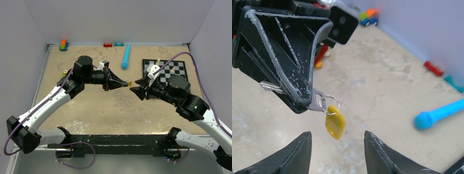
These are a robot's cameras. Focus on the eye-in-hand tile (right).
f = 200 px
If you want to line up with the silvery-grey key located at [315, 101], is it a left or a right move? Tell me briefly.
Left for the silvery-grey key located at [315, 101].
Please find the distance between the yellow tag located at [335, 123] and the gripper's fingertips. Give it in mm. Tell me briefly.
roughly 25 millimetres
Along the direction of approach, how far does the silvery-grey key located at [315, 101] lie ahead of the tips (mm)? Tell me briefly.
Still 33 millimetres.
